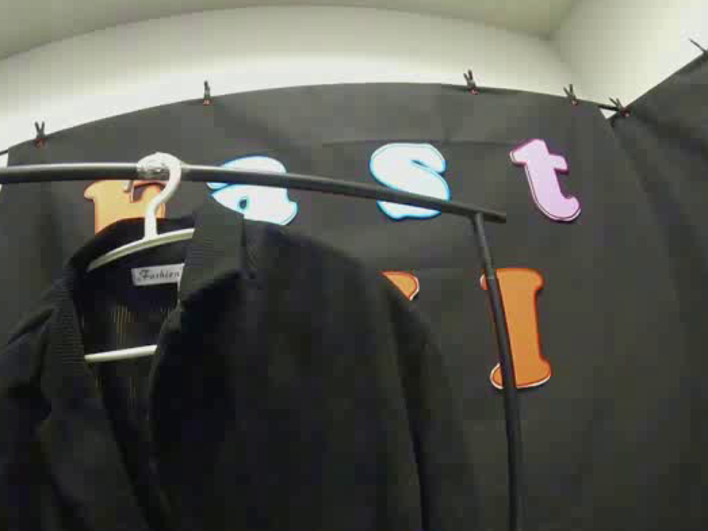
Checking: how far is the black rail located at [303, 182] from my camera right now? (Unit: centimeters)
I'd estimate 43.5 centimeters.

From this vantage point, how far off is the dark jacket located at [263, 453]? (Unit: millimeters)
It's 250 millimeters away.

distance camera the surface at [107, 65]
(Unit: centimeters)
It's about 135.3 centimeters away.

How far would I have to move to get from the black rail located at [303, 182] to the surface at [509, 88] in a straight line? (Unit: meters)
About 1.331 meters.

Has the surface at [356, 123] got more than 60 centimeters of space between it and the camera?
Yes

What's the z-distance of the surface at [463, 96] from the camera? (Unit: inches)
Somewhere near 48.9 inches.

